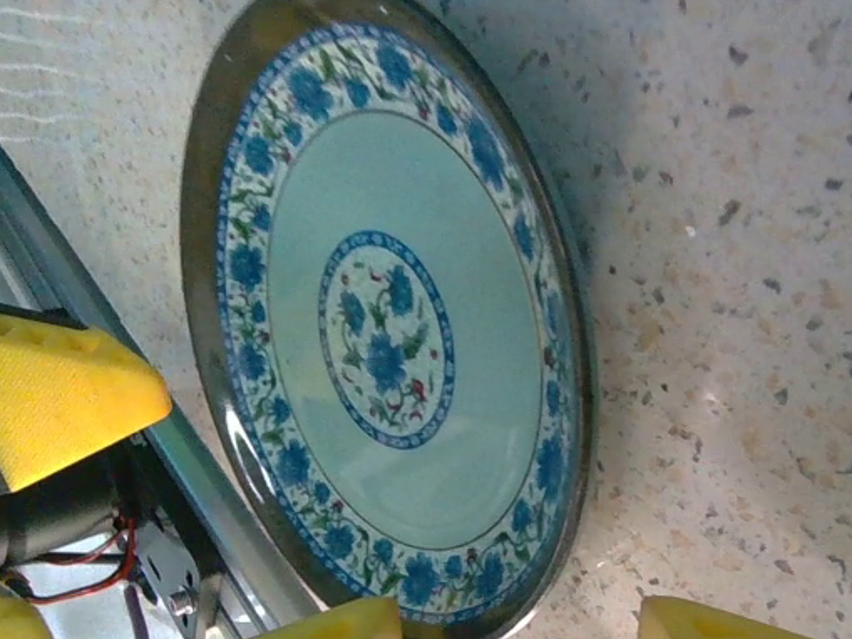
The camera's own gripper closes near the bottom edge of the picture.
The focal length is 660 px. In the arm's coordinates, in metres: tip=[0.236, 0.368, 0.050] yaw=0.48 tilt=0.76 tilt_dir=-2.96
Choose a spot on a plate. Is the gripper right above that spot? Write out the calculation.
Plate: at (385, 311)
Spot straight below the gripper: (661, 531)
Error right in the picture ≈ -0.072 m
Error up in the picture ≈ 0.035 m
Picture right, in the arm's axes = (cos(yaw), sin(yaw)) = (cos(0.48), sin(0.48)) = (0.887, 0.462)
Picture up, in the arm's axes = (-sin(yaw), cos(yaw)) = (-0.462, 0.887)
Move = error right · picture right + error up · picture up = -0.072 · (0.887, 0.462) + 0.035 · (-0.462, 0.887) = (-0.080, -0.002) m
Target = tip + move = (0.236, 0.368) + (-0.080, -0.002) = (0.156, 0.366) m
Length of the move = √((-0.080)² + (-0.002)²) = 0.080 m
Lined up (within 0.02 m)? 0.080 ≥ 0.02, so no
